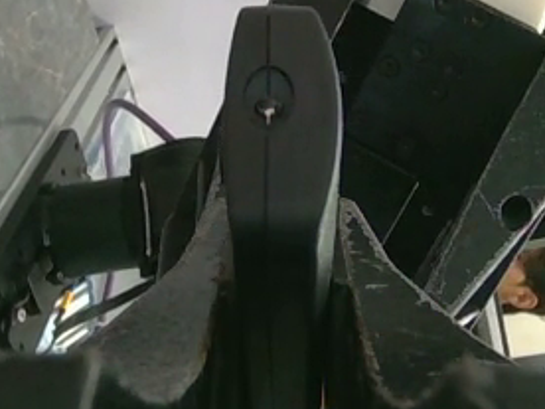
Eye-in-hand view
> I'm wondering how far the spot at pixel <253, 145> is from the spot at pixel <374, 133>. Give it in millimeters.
127
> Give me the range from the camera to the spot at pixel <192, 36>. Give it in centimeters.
77.8
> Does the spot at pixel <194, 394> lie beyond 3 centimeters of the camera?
yes
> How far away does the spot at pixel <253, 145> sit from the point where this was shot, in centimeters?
9.3
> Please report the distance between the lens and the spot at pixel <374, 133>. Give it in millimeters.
215
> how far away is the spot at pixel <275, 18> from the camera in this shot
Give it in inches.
3.7
